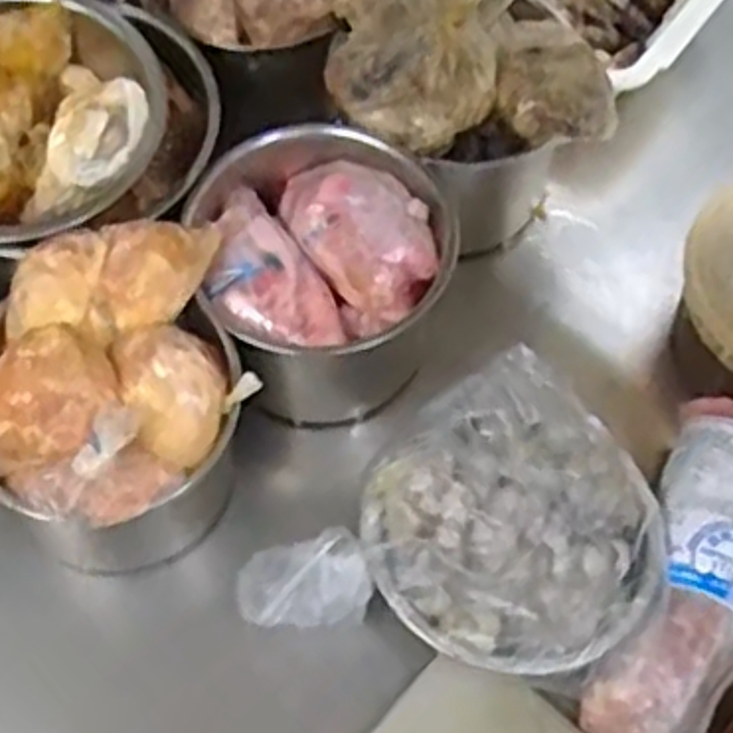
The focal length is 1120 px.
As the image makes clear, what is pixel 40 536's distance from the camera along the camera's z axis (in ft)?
2.083

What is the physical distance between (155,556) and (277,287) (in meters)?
0.175

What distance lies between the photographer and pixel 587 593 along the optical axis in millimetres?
581

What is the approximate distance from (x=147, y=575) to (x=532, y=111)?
1.158 ft

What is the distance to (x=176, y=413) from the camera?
55.5 cm

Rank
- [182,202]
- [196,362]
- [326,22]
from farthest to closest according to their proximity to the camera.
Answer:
1. [326,22]
2. [182,202]
3. [196,362]

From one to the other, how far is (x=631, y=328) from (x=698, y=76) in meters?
0.215

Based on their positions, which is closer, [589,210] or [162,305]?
[162,305]

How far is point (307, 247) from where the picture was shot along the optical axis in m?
0.660

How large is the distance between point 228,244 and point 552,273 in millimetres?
245

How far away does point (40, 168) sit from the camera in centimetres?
62.7

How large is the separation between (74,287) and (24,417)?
0.076 meters

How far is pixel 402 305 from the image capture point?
2.128 ft

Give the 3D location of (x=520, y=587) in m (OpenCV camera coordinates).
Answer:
(0.079, 0.115, 0.581)

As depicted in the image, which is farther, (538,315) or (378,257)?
(538,315)

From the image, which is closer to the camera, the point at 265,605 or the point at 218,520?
the point at 265,605

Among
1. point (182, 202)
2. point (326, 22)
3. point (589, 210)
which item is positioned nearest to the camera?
point (182, 202)

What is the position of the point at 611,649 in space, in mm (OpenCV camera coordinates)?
(125, 145, 579)

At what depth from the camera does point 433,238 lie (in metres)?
0.652

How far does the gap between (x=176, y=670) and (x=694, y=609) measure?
11.26 inches

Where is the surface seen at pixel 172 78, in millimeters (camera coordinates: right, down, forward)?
(-122, -181, 704)

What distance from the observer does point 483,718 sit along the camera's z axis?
602 millimetres

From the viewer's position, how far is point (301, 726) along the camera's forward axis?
610 millimetres
